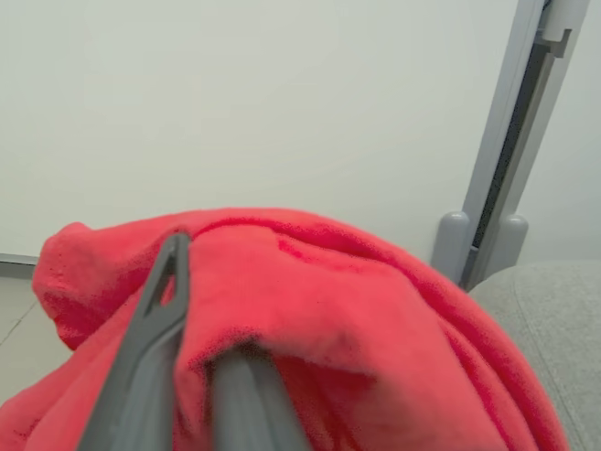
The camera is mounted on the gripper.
**Question:** Say the depth of the surface at x=598, y=81. (Unit: centimeters)
**Answer:** In this image, the depth of the surface at x=598, y=81 is roughly 62.9 centimeters.

**Question:** how far away is the surface at x=522, y=299 from the camera in this shot
(Unit: centimeters)
**Answer:** Along the camera's viewing axis, the surface at x=522, y=299 is 42.1 centimeters out.

**Question:** What's the distance to the surface at x=275, y=10 from the camera position (centimeters)?
**Answer:** Along the camera's viewing axis, the surface at x=275, y=10 is 58.1 centimeters out.

**Question:** Of the two, the surface at x=406, y=109 and the surface at x=76, y=306, which one is farther back?
**Answer:** From the camera's viewpoint, the farther of the surface at x=406, y=109 and the surface at x=76, y=306 is the surface at x=406, y=109.

**Question:** Report the depth value at the surface at x=428, y=173. (Unit: centimeters)
**Answer:** The surface at x=428, y=173 appears at a camera distance of 69.9 centimeters.

**Question:** Depth estimate for the surface at x=572, y=101, please. (Unit: centimeters)
**Answer:** The surface at x=572, y=101 lies at roughly 64.3 centimeters from the camera.

**Question:** How far apart are the surface at x=598, y=81 and the surface at x=275, y=10 in real space, point to point (centimeters)?
**Answer:** A straight line from the surface at x=598, y=81 to the surface at x=275, y=10 would be 41.1 centimeters long.

